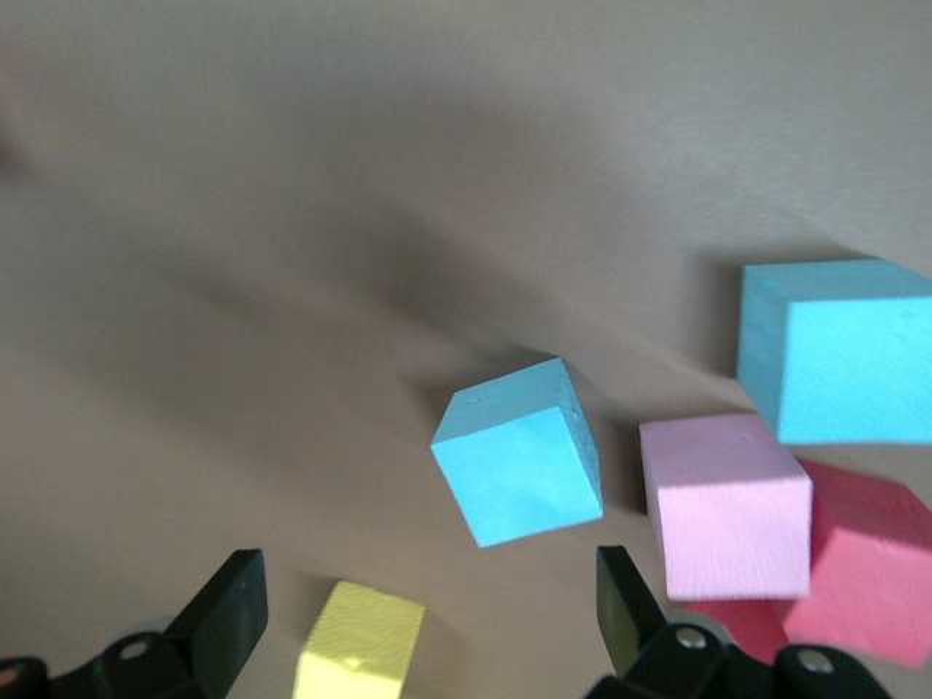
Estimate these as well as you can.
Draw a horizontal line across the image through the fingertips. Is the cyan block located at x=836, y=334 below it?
No.
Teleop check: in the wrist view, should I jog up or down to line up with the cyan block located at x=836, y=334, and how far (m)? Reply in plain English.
I'd say 0.061 m up.
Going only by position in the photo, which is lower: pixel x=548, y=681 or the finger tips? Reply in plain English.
In the photo, pixel x=548, y=681 appears lower than the finger tips.
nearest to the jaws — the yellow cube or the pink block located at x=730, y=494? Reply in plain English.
It would be the pink block.
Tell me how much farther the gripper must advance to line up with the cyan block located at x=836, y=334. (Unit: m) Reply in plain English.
About 0.053 m, forward only.
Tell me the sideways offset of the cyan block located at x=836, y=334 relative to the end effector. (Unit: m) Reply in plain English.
Roughly 0.150 m to the right.
